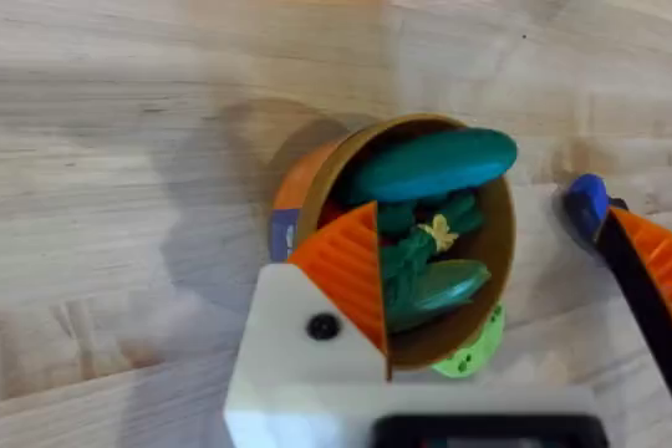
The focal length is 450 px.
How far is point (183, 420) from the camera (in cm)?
27.2
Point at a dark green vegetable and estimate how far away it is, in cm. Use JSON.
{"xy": [433, 164], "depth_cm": 24.2}
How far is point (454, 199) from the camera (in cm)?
29.2
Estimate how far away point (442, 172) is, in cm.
24.2
